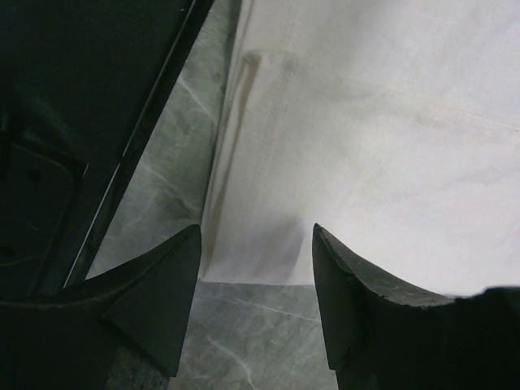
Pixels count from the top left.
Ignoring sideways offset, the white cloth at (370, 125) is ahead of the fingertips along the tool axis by 4.3 cm.
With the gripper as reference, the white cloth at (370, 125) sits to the right.
